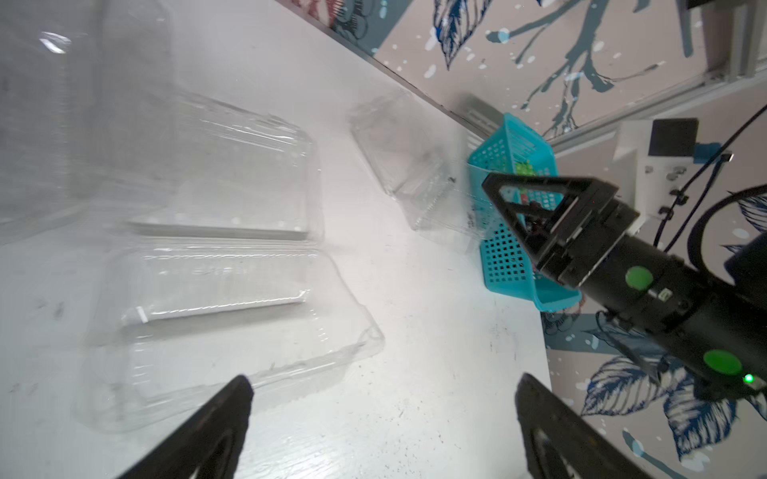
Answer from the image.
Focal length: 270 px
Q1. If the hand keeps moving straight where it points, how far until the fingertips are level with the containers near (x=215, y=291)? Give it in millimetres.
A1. 137mm

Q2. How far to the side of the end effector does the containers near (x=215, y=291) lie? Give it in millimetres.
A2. 153mm to the left

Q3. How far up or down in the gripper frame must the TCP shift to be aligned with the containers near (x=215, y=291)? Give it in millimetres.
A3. 68mm down

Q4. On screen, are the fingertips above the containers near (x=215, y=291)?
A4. no

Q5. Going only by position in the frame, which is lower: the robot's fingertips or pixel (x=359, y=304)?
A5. the robot's fingertips

